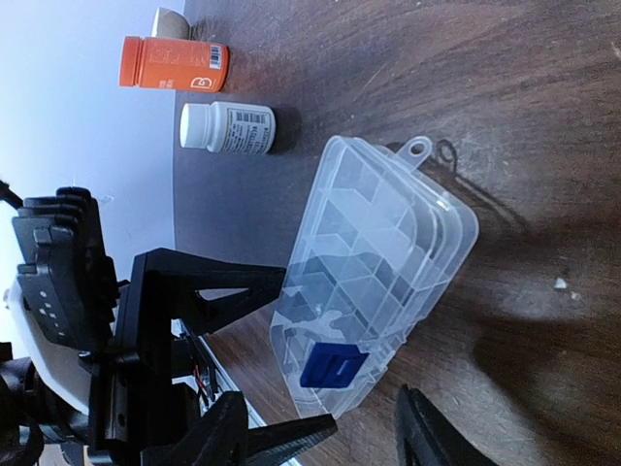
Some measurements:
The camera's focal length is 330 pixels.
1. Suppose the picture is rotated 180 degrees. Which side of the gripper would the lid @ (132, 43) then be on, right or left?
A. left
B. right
B. right
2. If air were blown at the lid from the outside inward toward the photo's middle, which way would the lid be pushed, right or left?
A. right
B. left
A. right
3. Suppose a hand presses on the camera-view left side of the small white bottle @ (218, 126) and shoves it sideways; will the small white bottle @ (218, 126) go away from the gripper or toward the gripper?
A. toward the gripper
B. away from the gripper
A. toward the gripper
